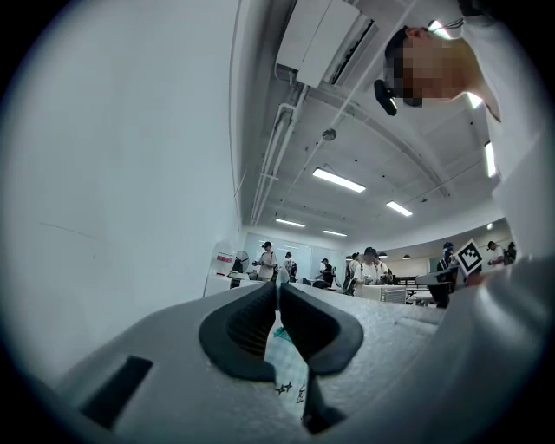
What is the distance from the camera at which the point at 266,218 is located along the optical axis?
5655mm

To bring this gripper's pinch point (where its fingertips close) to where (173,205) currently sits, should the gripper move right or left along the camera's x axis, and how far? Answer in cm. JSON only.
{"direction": "left", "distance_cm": 55.6}

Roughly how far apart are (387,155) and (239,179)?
338.5 cm

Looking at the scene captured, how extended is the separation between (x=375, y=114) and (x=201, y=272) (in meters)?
3.33

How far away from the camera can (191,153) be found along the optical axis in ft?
1.99

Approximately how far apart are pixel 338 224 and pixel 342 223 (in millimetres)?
199

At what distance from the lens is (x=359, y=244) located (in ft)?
17.03

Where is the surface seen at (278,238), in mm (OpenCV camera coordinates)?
(44, 829, 5464)

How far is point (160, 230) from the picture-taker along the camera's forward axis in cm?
50.8

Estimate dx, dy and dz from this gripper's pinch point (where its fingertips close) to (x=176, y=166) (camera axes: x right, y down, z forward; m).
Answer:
(-0.499, -0.312, 0.405)

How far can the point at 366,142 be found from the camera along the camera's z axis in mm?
2271

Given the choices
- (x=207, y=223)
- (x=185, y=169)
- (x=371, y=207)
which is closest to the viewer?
(x=185, y=169)

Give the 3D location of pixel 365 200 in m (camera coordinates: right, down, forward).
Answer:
(3.248, -0.688, 4.291)

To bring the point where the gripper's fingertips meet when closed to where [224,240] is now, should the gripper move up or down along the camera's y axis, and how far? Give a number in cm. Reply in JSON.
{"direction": "down", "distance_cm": 24.7}

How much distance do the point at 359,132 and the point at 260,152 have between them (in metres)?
2.28

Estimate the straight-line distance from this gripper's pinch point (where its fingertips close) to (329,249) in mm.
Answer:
5926

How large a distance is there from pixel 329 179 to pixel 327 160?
3.188ft

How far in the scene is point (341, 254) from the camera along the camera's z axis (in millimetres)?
5404

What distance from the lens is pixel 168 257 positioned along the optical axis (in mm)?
604

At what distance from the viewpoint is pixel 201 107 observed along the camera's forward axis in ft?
1.68

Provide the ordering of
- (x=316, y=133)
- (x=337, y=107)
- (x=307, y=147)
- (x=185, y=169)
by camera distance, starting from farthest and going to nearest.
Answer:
(x=307, y=147)
(x=316, y=133)
(x=337, y=107)
(x=185, y=169)

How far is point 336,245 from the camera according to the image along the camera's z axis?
551.6 cm

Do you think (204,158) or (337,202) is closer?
(204,158)

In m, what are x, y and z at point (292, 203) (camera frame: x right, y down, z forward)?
(0.652, -0.700, 5.654)

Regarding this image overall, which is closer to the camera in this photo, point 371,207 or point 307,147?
point 307,147

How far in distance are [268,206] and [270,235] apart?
128.5cm

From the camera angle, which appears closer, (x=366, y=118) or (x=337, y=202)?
(x=366, y=118)
